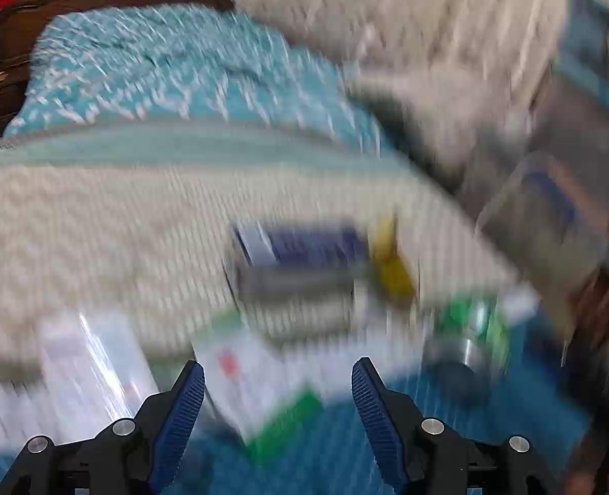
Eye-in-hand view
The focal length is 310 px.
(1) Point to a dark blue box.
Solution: (x=302, y=254)
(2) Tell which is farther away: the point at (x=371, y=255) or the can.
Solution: The point at (x=371, y=255)
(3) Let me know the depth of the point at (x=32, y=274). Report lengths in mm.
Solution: ~188 millimeters
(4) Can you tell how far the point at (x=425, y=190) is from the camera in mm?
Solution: ~604 millimeters
